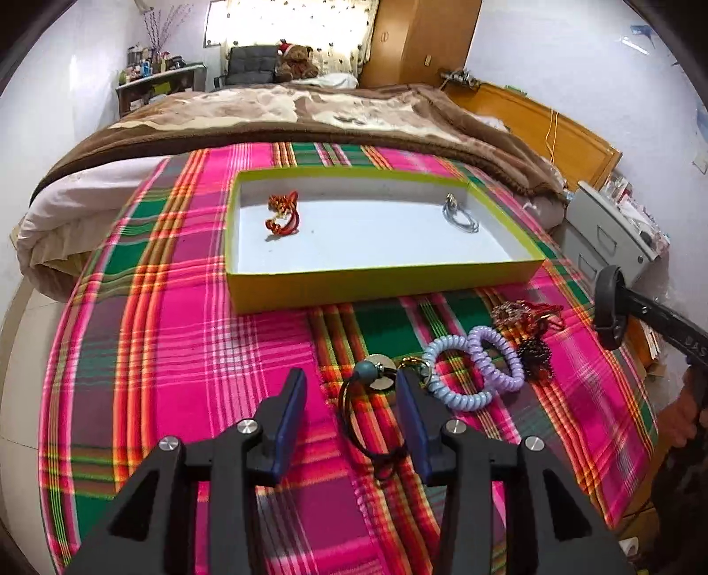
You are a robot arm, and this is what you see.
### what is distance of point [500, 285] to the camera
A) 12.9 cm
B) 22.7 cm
B

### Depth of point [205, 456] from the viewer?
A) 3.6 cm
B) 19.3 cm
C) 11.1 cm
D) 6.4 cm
D

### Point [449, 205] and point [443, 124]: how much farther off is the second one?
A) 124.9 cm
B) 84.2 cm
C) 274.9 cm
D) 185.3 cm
B

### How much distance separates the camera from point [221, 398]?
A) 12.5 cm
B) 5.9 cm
A

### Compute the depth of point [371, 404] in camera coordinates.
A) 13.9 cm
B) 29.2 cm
A

